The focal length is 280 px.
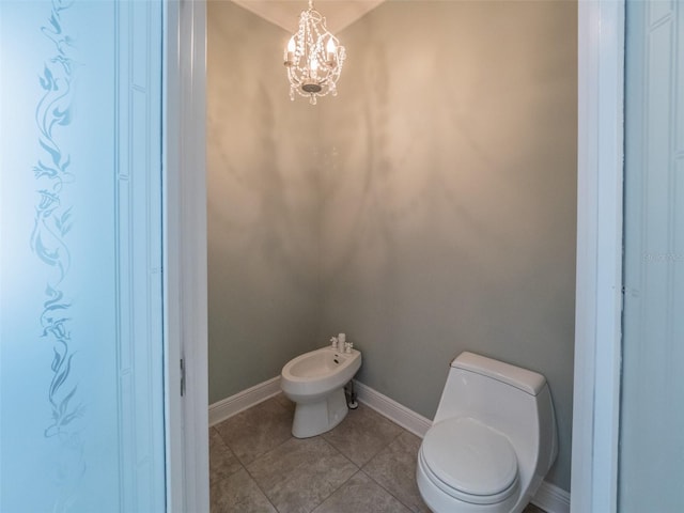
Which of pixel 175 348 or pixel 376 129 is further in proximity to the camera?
pixel 376 129

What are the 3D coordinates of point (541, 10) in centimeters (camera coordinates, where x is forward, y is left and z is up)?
(130, -94, 116)

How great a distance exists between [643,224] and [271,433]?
213 cm

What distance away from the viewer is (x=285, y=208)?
228 cm

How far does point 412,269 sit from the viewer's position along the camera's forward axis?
1858 millimetres

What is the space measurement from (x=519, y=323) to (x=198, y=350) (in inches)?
59.0

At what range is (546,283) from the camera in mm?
1352

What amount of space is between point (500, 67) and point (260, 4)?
1718 mm

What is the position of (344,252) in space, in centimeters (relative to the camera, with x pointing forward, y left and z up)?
(229, -2, 3)

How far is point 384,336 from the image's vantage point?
2043 mm

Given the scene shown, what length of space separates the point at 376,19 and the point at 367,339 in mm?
2319

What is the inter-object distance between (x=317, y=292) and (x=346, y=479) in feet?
4.47

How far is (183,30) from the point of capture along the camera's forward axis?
1.92 ft

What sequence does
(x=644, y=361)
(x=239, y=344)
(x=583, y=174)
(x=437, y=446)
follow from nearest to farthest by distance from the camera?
(x=644, y=361), (x=583, y=174), (x=437, y=446), (x=239, y=344)

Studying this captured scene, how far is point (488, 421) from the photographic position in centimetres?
139

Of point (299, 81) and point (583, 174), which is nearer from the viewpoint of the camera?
point (583, 174)

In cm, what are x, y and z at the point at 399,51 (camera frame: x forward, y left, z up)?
(183, -38, 136)

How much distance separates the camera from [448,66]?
5.28 ft

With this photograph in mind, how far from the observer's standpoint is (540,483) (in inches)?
49.5

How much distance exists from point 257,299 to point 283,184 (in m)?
0.96

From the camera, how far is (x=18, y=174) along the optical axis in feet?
1.32

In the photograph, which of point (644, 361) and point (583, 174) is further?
point (583, 174)

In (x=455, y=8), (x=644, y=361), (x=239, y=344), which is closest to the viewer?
(x=644, y=361)
